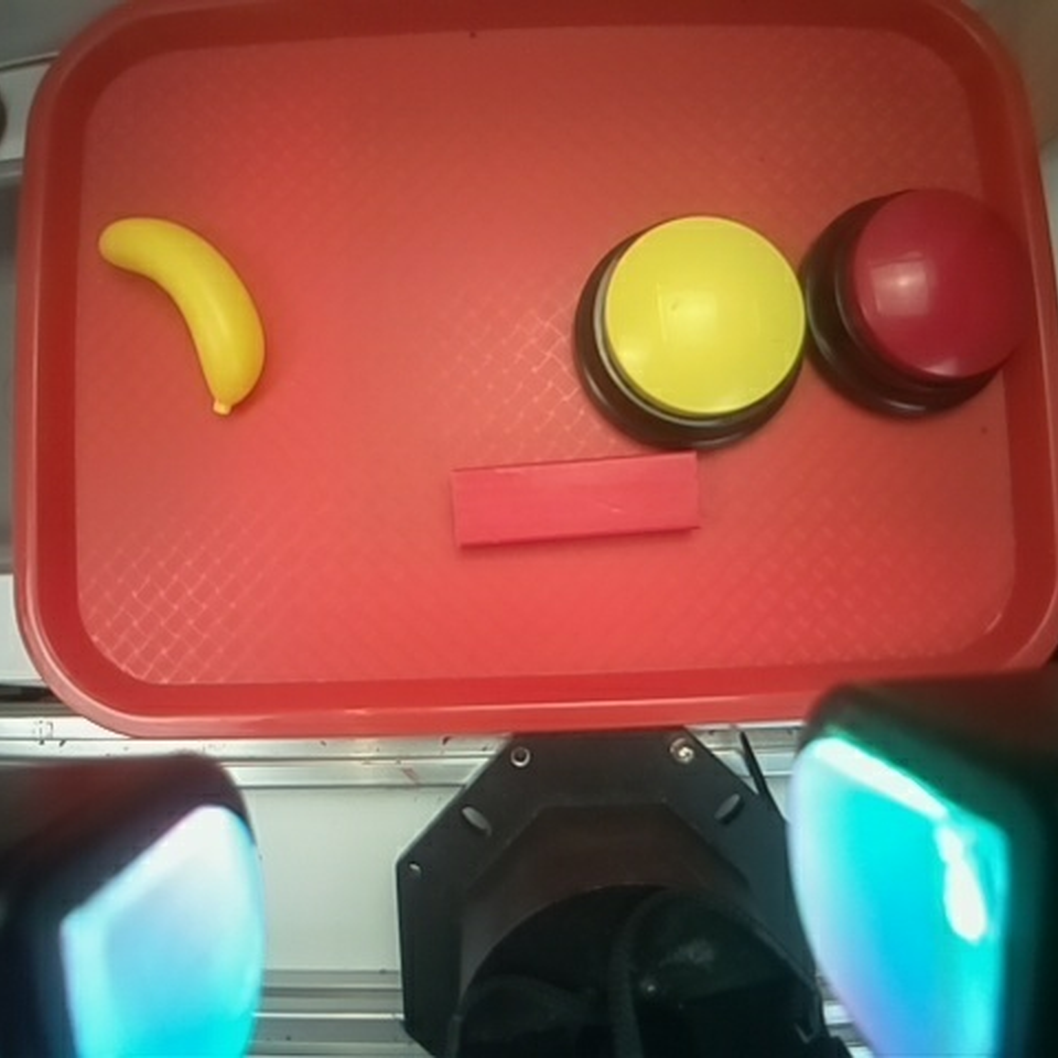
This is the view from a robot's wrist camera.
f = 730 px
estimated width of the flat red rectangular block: 30 mm
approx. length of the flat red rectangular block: 97 mm
